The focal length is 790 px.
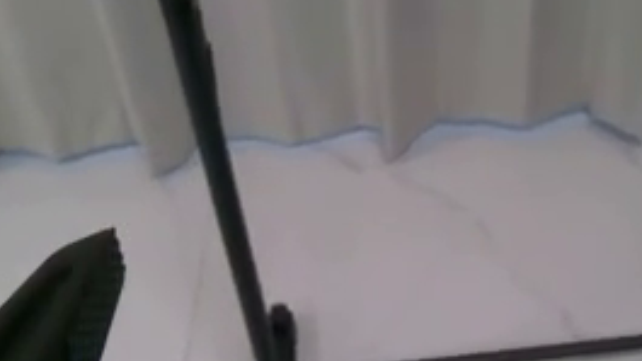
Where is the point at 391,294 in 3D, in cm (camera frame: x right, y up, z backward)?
(10.6, -16.9, -114.4)

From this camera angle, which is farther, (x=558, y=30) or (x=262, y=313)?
(x=558, y=30)

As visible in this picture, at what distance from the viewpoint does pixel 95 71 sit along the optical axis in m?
1.402

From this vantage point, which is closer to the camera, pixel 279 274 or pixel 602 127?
pixel 279 274

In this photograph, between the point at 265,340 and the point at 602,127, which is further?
the point at 602,127

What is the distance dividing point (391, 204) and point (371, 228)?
7.0 cm

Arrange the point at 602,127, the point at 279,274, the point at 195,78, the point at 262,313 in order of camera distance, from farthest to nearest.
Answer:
the point at 602,127 → the point at 279,274 → the point at 262,313 → the point at 195,78

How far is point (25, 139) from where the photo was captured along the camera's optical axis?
1.511m

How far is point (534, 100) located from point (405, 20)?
28.8 cm

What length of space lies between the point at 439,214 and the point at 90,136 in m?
0.667

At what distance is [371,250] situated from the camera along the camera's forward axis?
1.224 m

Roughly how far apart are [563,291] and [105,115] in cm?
86.3

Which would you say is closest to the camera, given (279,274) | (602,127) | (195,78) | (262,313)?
(195,78)

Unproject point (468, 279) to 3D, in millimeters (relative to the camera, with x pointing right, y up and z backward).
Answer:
(222, -149, -1151)

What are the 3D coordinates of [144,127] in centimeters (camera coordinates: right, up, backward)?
(-30.0, 8.8, -138.2)

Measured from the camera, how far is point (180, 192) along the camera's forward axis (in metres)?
1.397

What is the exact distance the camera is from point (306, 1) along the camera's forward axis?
1.331 m

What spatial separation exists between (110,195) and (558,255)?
77.3cm

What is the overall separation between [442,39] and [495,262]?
414mm

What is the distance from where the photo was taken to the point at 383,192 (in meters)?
1.343

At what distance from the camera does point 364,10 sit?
129.6cm

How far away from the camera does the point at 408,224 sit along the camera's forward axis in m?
1.270

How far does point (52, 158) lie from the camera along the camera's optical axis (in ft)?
4.946
